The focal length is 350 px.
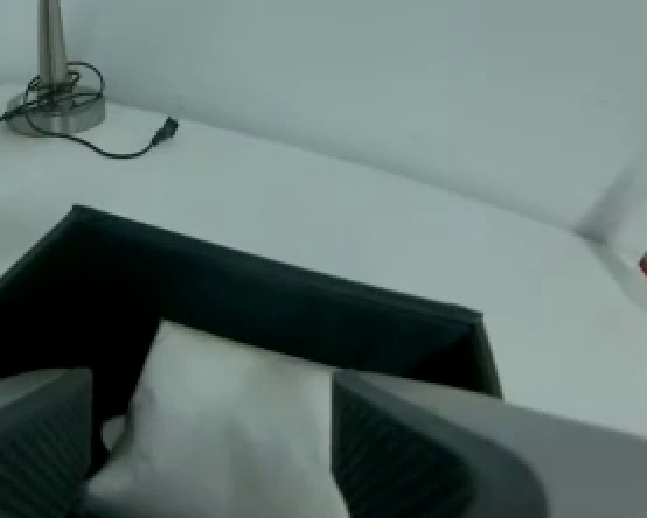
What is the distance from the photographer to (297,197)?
1.252 feet

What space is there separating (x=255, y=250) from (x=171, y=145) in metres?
0.208

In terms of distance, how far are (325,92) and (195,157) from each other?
195 millimetres

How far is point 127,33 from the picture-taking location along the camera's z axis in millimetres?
417

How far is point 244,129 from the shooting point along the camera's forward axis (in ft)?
1.609

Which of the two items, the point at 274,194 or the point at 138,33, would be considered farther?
the point at 138,33

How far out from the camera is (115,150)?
1.182 feet

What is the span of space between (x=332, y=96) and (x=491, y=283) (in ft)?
0.949

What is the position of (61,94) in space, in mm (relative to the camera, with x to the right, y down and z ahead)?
(-342, -222, 352)

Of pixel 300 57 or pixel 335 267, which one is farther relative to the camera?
pixel 300 57

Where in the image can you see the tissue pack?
(234,458)

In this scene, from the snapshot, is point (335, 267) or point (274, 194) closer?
point (335, 267)

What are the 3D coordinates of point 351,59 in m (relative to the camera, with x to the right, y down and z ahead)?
(0.048, -0.245, 0.415)

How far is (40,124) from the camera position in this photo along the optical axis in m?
0.331

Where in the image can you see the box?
[138, 285]

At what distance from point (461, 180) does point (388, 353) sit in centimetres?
38.1

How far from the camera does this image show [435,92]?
16.71 inches

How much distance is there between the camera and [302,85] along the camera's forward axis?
44.2 cm

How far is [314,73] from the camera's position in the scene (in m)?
0.431
